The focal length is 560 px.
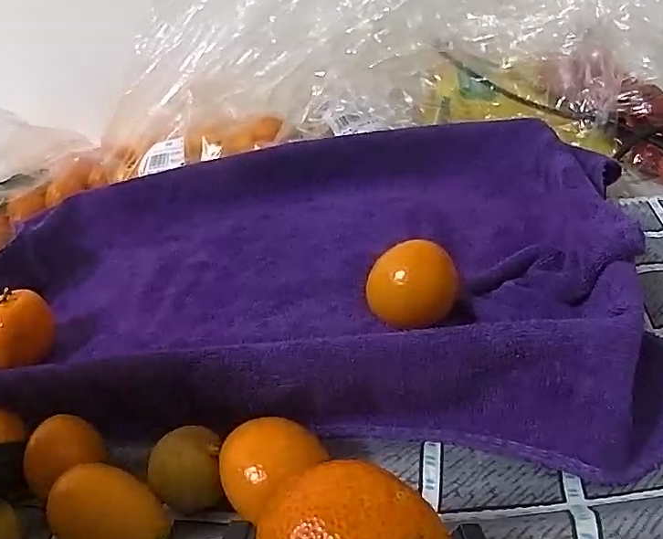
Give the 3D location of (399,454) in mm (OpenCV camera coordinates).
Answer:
(21, 56, 165)

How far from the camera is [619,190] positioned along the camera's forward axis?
0.292 metres

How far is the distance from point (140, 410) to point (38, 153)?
1.170 ft

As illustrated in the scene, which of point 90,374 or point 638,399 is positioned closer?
point 638,399

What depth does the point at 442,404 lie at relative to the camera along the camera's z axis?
15.8cm

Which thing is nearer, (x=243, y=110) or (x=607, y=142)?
(x=607, y=142)

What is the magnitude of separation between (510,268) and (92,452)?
0.178 meters

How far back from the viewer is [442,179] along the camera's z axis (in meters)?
0.319

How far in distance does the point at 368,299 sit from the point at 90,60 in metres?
0.429

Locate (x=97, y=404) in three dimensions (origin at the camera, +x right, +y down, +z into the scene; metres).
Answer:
(-0.085, 0.045, 0.186)

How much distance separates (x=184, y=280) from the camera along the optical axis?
11.57 inches

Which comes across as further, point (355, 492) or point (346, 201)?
point (346, 201)

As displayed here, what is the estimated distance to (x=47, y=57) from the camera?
1.611 ft

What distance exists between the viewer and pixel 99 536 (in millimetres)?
140

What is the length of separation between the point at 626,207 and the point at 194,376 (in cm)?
22.7

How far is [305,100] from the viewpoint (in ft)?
1.343

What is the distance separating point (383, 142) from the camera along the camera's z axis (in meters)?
0.333

